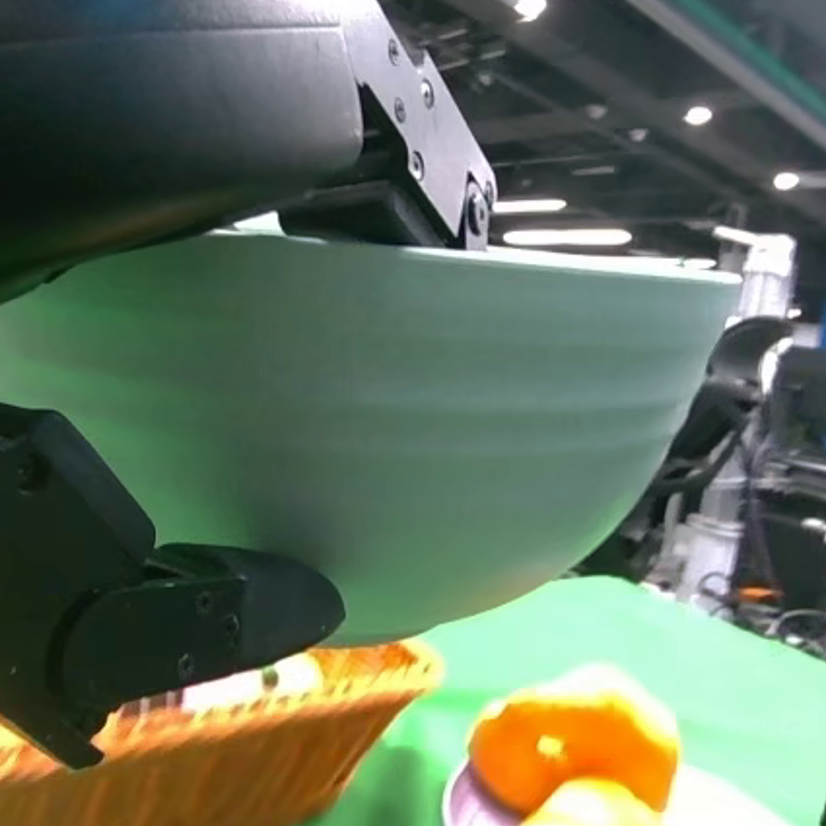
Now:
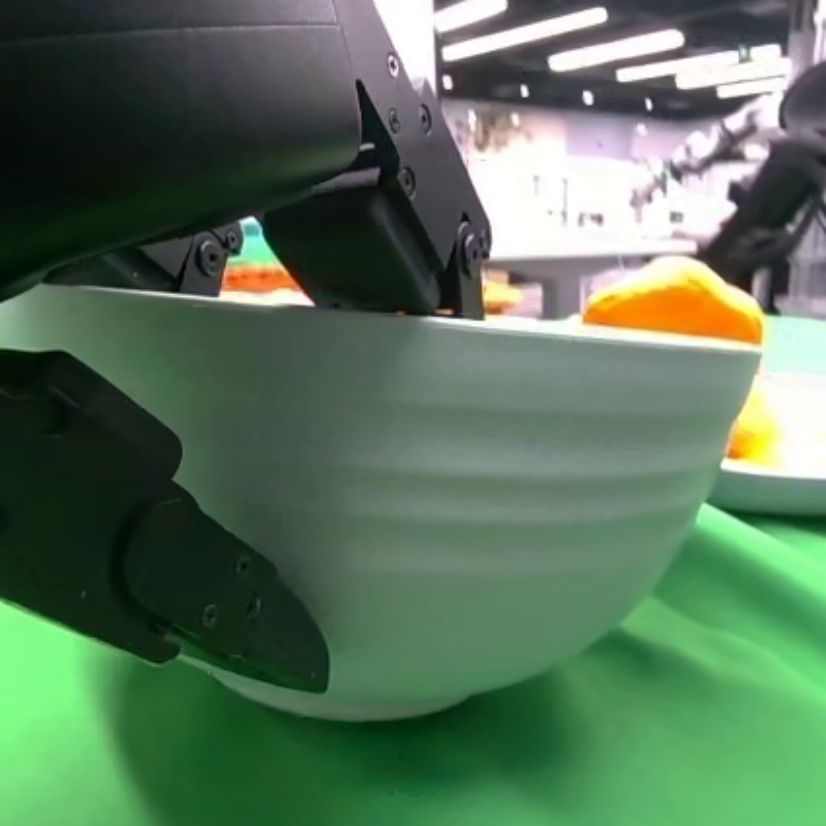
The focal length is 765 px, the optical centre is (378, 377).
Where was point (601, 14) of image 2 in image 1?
[559, 203]
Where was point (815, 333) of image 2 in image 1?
[723, 652]
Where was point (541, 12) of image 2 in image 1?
[504, 194]
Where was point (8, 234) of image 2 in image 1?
on the gripper
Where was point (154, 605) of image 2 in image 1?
on the gripper
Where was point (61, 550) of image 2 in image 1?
on the gripper
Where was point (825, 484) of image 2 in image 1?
out of view
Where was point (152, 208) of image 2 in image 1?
on the gripper
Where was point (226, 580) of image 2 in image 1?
on the gripper
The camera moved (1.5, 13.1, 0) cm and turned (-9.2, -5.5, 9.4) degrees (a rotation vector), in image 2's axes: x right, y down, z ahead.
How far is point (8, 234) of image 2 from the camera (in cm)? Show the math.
Same point in image 1: it moves with the camera, so can't triangulate
Depth by eye ≈ 7.0 cm
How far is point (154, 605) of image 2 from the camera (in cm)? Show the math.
Same point in image 1: it moves with the camera, so can't triangulate
Depth by eye ≈ 10.6 cm
